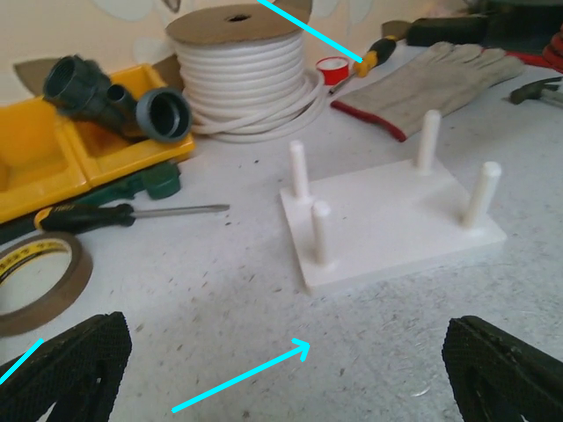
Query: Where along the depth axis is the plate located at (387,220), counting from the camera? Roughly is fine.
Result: about 12 inches
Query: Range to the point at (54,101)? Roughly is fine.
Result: about 13 inches
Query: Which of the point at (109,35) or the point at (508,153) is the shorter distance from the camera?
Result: the point at (508,153)
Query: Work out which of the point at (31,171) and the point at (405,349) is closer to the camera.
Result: the point at (405,349)
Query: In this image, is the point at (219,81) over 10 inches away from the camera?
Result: yes
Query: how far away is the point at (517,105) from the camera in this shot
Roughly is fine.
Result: about 16 inches
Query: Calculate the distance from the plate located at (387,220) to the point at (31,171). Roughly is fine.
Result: about 18 inches
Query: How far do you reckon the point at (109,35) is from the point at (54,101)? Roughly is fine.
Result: about 7 inches
